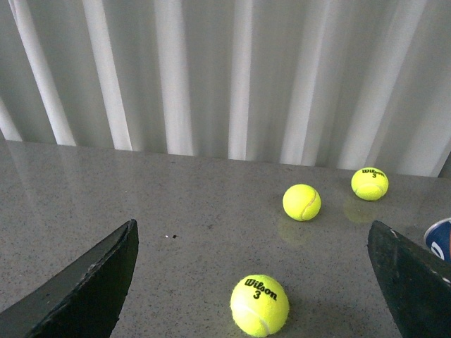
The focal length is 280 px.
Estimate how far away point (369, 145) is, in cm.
63.6
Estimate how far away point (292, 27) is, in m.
0.541
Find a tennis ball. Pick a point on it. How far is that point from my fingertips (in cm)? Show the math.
Where the fingertips would meet: at (249, 232), depth ~ 10.2 cm
Tennis ball: at (258, 305), depth ~ 30.7 cm
Ahead = object depth - fingertip depth = 30.7 - 10.2 = 20.5 cm
Right of the fingertips ~ 2.8 cm
Down from the fingertips ~ 12.3 cm
Distance = sqrt(ahead**2 + right**2 + down**2) = sqrt(20.5**2 + 2.8**2 + 12.3**2) = 24.1 cm
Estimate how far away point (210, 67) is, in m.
0.601
